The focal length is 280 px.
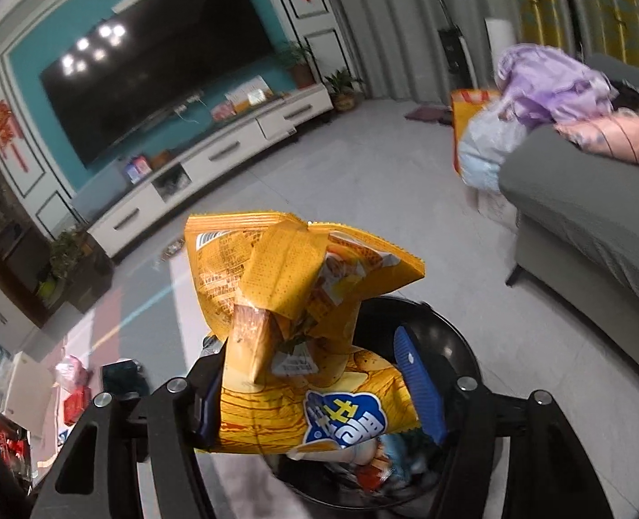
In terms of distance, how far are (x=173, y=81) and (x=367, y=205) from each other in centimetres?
168.1

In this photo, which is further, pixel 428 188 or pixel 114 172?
pixel 114 172

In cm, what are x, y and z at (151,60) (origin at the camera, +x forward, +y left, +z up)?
(132.4, 120.4, 140.7)

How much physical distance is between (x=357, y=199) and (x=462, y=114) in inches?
23.24

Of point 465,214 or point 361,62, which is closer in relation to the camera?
point 465,214

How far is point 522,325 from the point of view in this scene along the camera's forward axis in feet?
1.888

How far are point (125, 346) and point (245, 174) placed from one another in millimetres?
1667

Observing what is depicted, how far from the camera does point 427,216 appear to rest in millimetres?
979

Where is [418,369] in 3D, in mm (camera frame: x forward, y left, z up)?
(82, -32, -36)

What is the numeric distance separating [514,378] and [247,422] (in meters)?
0.686

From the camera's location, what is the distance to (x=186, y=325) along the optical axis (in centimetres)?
37.7

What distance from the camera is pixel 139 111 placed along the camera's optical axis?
147.9 centimetres

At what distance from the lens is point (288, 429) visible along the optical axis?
8.0cm

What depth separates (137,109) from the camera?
4.803 ft

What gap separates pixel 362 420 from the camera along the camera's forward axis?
3.52 inches

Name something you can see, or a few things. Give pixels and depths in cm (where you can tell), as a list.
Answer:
- grey sofa (599, 236)
- orange shopping bag (461, 118): 87.9 cm

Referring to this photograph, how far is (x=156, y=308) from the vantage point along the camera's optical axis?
1.426 feet

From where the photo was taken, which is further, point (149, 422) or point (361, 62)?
point (361, 62)
